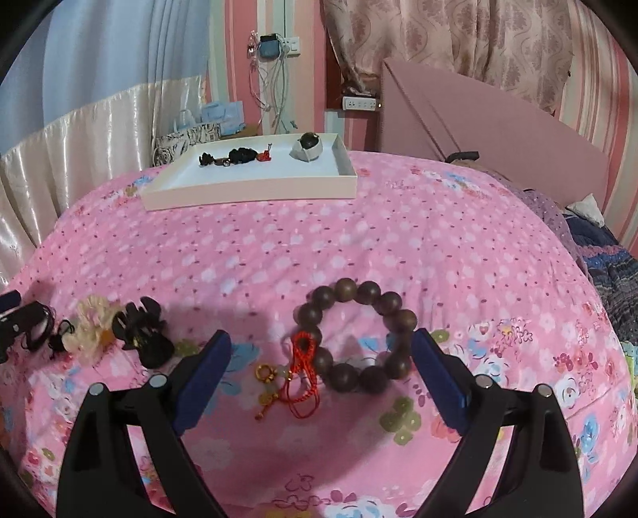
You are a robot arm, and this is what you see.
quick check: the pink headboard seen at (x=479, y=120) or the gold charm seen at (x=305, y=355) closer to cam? gold charm
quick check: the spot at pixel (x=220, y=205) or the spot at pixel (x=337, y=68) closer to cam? spot at pixel (x=220, y=205)
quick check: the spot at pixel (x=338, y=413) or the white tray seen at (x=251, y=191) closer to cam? spot at pixel (x=338, y=413)
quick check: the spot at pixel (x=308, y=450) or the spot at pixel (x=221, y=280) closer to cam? spot at pixel (x=308, y=450)
